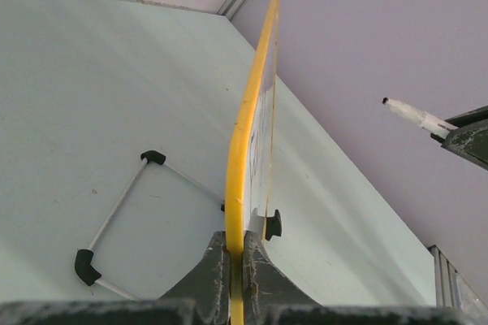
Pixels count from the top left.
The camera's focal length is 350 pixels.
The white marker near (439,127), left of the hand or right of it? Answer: right
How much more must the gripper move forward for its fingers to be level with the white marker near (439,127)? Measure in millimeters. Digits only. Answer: 101
